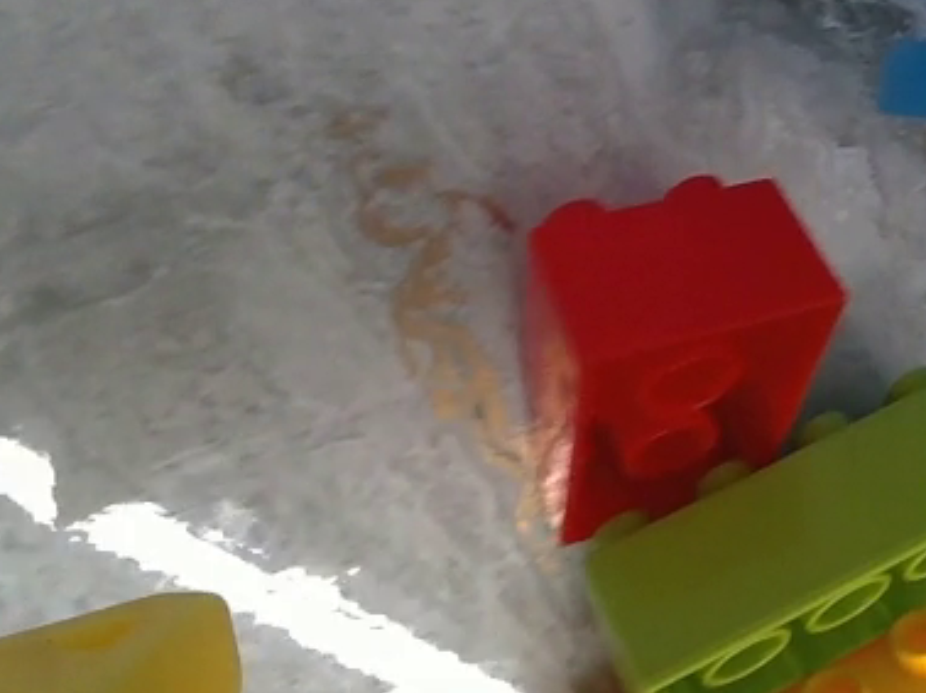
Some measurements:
- Is the small red brick at [677, 348]'s pixel column index in the image lower than the lime green flat brick at [824, 544]'s?
- yes
- If you walked around to the far side and faced the camera, would the small red brick at [677, 348] be on your left or right relative to the lime green flat brick at [824, 544]?
- right
